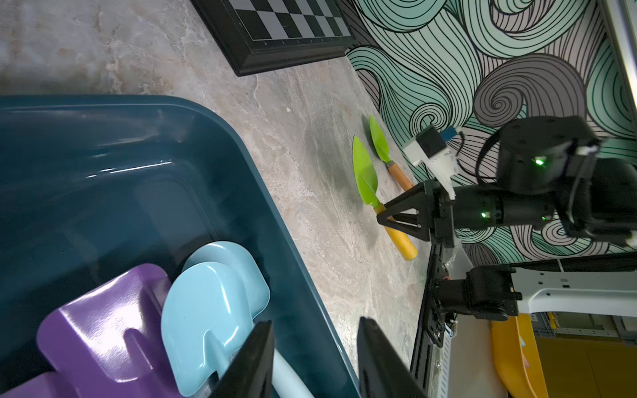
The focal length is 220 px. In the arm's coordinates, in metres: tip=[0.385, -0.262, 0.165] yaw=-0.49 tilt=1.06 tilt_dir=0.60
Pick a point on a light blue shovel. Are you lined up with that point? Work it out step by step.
Light blue shovel: at (220, 291)
Spot straight below the gripper: (217, 316)
Gap right in the image ~ -0.003 m
Gap up in the image ~ 0.018 m
Image right, in the arm's axes = (cos(yaw), sin(yaw)) = (cos(-0.49), sin(-0.49)) = (0.882, -0.471)
Image up, in the arm's axes = (-sin(yaw), cos(yaw)) = (0.471, 0.882)
Move = gap right * image right + gap up * image up = -0.003 * (0.882, -0.471) + 0.018 * (0.471, 0.882) = (0.006, 0.017) m
New position = tip + move = (0.385, -0.262) + (0.006, 0.017) = (0.391, -0.245) m
Length of the move = sqrt(0.006**2 + 0.017**2) = 0.018 m
Lined up (within 0.02 m)? 0.018 < 0.02, so yes
